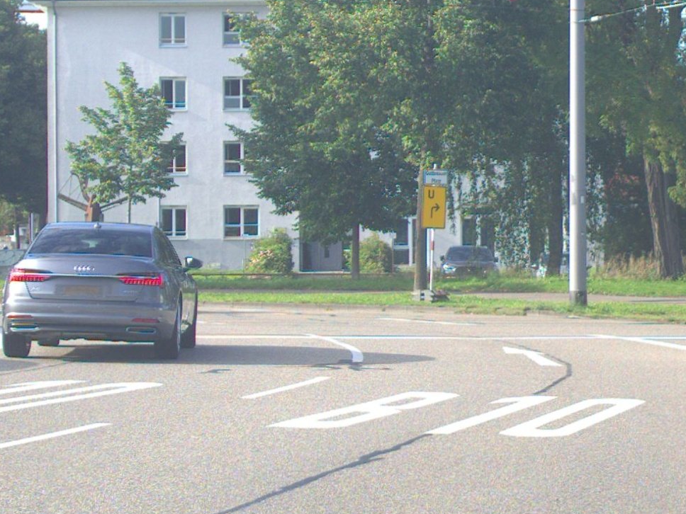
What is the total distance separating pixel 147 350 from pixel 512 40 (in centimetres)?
2921

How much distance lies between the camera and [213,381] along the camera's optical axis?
22.7 meters

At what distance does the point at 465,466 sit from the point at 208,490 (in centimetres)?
213

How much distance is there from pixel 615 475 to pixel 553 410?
492cm

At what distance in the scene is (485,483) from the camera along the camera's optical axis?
46.3 ft

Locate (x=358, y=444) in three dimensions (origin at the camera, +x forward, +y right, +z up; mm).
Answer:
(16318, 104, -1258)

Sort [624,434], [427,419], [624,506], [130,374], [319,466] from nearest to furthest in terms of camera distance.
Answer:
[624,506] < [319,466] < [624,434] < [427,419] < [130,374]

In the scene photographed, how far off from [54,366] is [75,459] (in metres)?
9.86

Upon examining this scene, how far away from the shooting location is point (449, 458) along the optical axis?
15.5 m

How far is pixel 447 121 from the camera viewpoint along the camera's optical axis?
178 ft

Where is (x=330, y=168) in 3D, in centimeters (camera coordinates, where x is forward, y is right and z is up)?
(6642, -34, 243)

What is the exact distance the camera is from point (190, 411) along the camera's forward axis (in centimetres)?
1860

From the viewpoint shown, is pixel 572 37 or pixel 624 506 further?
pixel 572 37

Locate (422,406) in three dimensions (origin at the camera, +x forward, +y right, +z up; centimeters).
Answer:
(1959, 64, -120)

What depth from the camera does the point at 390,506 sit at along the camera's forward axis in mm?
12867

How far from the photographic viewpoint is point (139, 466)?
14662 mm

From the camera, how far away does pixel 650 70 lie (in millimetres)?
55536

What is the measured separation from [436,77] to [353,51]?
1.99 metres

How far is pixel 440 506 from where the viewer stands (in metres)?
12.9

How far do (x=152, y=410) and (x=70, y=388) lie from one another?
252 cm

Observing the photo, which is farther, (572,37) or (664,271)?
(664,271)

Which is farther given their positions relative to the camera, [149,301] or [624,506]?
[149,301]

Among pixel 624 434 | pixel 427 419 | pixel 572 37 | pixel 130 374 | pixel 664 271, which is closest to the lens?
pixel 624 434
